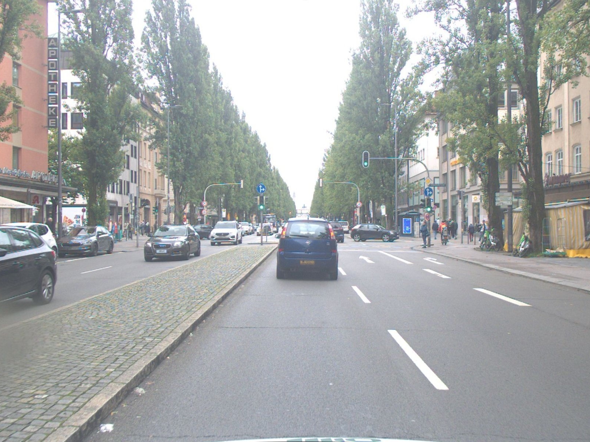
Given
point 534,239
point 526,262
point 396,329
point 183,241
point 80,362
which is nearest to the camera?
point 80,362

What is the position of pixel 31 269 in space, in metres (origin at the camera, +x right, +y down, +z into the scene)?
(-4.59, 0.81, 10.42)

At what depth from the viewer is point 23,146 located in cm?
4367

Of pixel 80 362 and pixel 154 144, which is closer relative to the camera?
pixel 80 362

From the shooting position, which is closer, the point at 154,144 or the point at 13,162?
the point at 13,162

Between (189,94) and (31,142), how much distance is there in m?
30.8

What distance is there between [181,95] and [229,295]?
65214mm

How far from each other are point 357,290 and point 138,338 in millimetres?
7232

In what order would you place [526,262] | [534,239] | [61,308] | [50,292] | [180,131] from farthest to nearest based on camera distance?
1. [180,131]
2. [534,239]
3. [526,262]
4. [50,292]
5. [61,308]

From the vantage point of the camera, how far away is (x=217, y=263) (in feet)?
65.1

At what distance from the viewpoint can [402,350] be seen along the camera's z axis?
23.0 feet

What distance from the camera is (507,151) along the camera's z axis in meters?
29.2

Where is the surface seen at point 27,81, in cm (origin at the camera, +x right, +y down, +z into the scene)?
(-1984, -990, 4434)

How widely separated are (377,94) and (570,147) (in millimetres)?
36584

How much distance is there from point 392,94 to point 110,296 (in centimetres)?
6719

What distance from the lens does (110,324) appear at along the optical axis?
7970mm

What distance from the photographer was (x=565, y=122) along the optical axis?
39461mm

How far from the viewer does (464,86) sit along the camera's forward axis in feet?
106

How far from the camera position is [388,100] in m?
74.6

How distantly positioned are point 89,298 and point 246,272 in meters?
5.01

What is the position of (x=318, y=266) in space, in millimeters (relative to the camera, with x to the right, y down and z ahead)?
(592, 1106, 15310)

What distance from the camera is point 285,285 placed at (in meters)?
14.4

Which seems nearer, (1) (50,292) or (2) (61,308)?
(2) (61,308)
